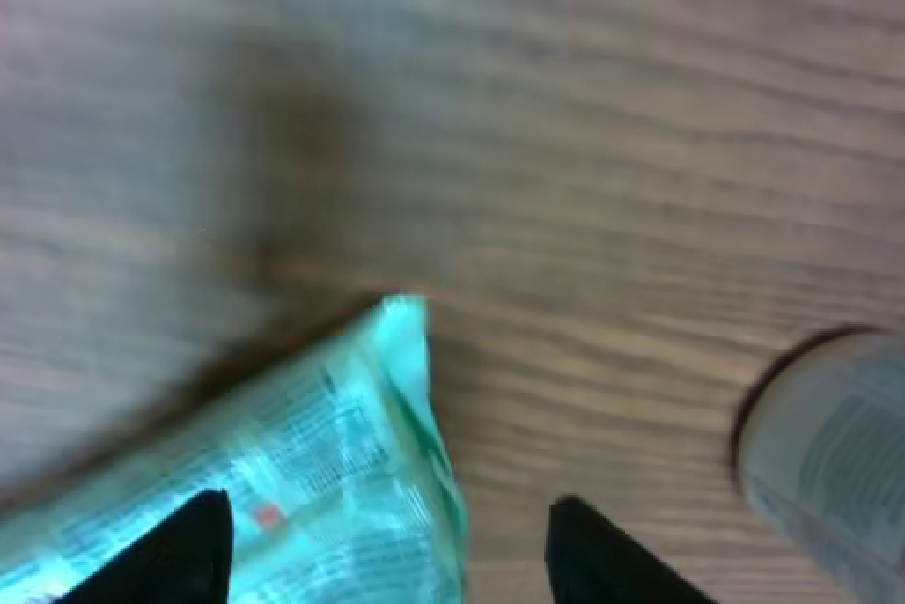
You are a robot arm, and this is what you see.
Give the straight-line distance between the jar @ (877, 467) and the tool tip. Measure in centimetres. 12.0 cm
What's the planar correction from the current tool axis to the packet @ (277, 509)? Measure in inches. 1.1 in left, 1.0 in down
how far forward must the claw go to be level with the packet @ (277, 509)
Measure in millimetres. 30 mm
